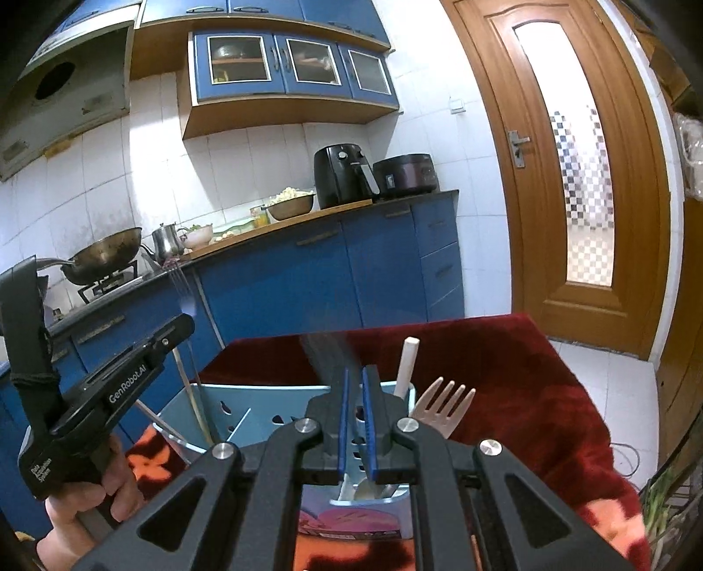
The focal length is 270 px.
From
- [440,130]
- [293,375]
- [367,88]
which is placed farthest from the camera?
[440,130]

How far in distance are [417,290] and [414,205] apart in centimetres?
36.8

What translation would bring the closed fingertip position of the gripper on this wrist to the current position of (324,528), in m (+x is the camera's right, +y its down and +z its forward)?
(-0.021, 0.119, 0.011)

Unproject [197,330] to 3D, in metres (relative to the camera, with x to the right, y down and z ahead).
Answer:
(-0.383, 0.063, 0.591)

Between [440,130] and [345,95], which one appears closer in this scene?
[345,95]

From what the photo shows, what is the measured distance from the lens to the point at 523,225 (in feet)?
3.44

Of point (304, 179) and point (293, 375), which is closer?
point (293, 375)

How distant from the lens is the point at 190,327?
19.4 cm

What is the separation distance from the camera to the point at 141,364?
0.11 m

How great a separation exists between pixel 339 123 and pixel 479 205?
0.91 metres

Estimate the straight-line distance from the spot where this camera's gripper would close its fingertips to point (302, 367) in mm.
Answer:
277

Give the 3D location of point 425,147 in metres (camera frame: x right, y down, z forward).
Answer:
(0.396, -0.853, 1.244)

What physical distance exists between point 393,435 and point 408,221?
106.1cm

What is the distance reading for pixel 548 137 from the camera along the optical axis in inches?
30.01

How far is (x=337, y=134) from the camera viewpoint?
131.9cm

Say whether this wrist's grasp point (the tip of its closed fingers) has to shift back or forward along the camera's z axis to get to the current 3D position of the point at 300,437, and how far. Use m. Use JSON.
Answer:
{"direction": "back", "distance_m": 0.056}

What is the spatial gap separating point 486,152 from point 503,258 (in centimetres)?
54.0

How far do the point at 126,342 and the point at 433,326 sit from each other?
2.180 ft

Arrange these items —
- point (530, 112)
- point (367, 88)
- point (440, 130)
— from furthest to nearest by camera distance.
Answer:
point (440, 130), point (367, 88), point (530, 112)

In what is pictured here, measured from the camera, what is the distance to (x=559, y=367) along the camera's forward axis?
0.790 ft

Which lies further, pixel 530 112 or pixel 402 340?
pixel 530 112

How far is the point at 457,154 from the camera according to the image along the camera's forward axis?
1135mm

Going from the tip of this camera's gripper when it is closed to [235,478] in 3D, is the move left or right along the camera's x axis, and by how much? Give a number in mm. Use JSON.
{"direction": "left", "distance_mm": 33}

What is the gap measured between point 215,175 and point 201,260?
2.115 ft

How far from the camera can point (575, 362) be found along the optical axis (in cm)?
92.0

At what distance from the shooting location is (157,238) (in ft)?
2.60

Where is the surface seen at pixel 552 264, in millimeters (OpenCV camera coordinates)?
(948, -192, 1008)
